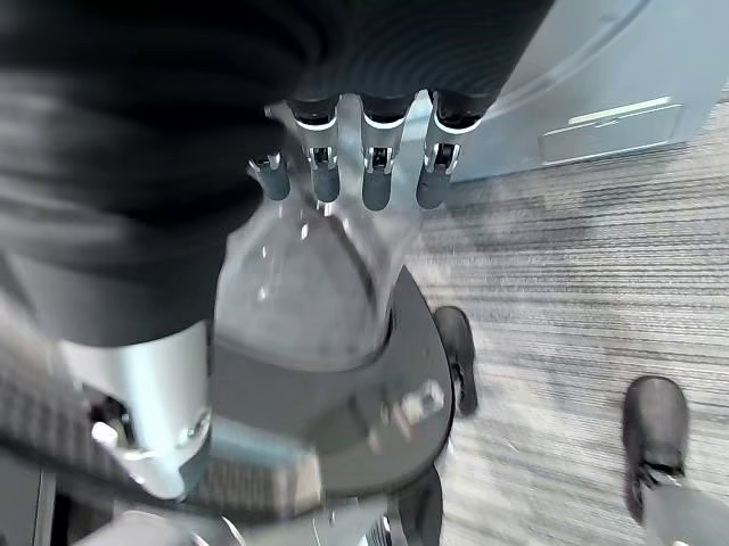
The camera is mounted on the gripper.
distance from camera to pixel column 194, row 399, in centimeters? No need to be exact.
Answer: 8
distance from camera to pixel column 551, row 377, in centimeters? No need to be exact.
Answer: 53
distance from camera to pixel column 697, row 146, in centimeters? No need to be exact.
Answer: 45
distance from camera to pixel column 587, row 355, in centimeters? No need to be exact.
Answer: 51
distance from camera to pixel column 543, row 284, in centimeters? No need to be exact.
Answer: 54
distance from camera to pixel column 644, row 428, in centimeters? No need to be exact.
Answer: 44
